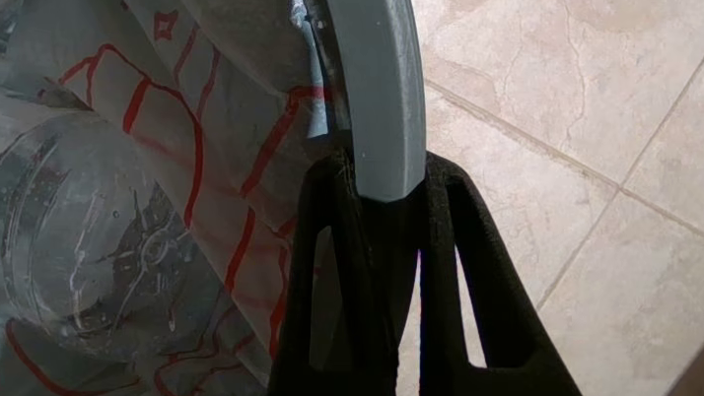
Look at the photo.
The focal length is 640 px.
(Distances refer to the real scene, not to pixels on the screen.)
Give an estimate of the distance between the spot at (x=548, y=169) and the spot at (x=640, y=86). No need to be exact. Tell me briefly.
Answer: 0.08 m or so.
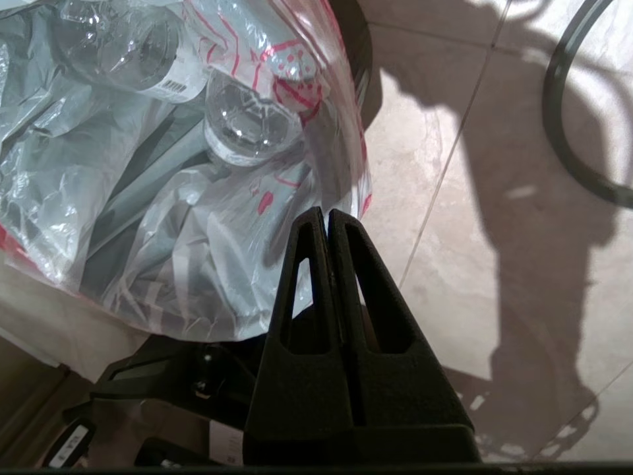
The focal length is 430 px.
Give an estimate of the distance between the spot at (x=175, y=230) and the spot at (x=248, y=221). No need to be exact. Tell me briefly.
Answer: 0.07 m or so.
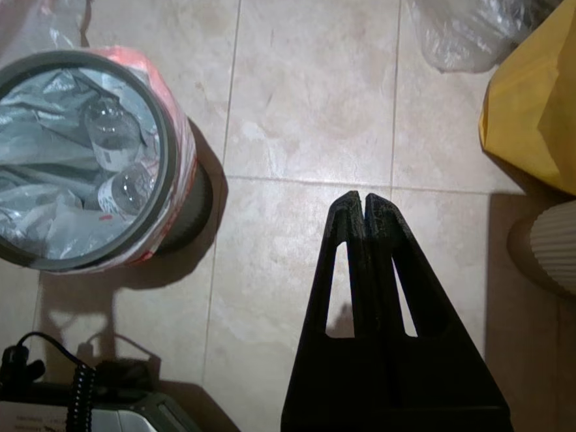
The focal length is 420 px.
Give an estimate of the distance between the spot at (x=518, y=84) and the spot at (x=327, y=54). No need to be exact. Tell me briefly.
Answer: 0.34 m or so.
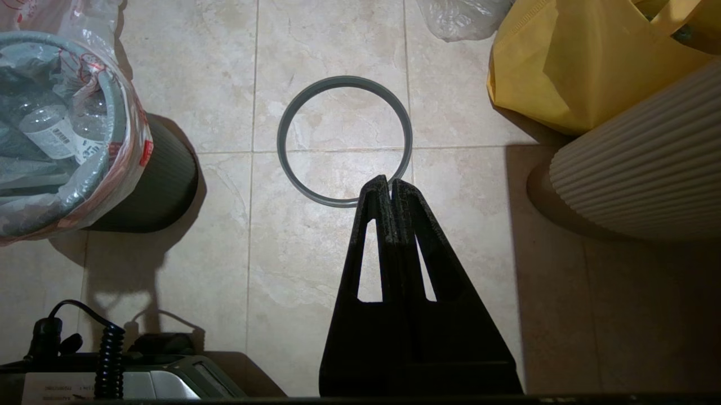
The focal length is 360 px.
Give an estimate of the distance between the spot at (x=309, y=202) and the spot at (x=547, y=315). No need to be exact. Tell me briefly.
Answer: 0.48 m or so.
